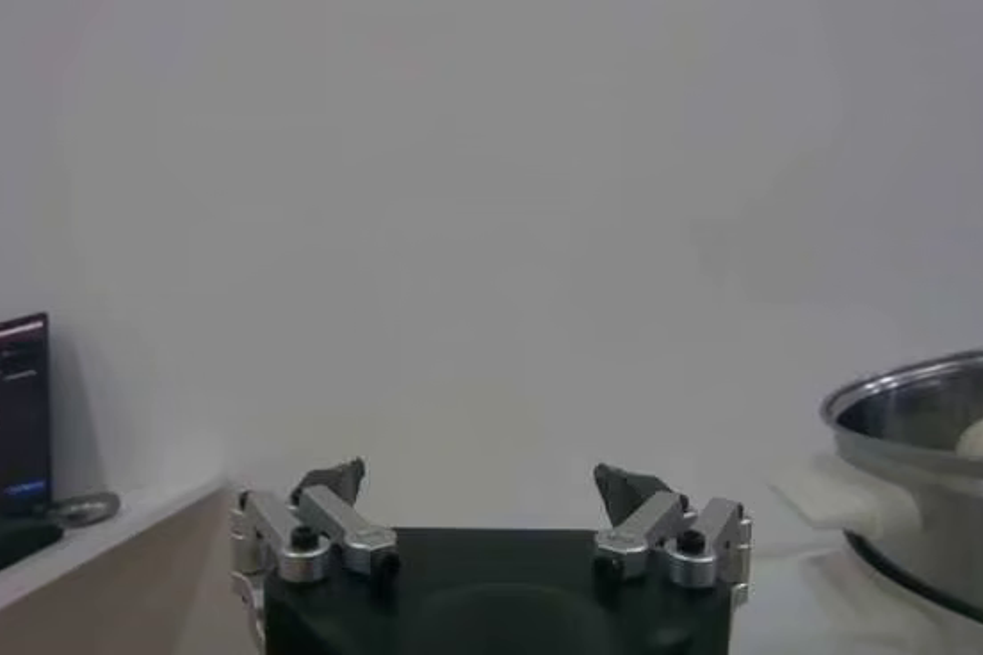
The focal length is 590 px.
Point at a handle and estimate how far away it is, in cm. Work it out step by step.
Position in the image: (841, 499)
Edges: (786, 474), (910, 531)
Size in the image = sqrt((910 - 786)^2 + (531 - 474)^2) = 136 px
Actual size ≈ 6.5 cm
Distance = focal length * actual size / size in the image = 590 * 6.5 / 136 = 28.2 cm
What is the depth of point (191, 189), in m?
0.727
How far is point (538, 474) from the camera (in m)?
0.673
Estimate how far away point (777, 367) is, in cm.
61.9
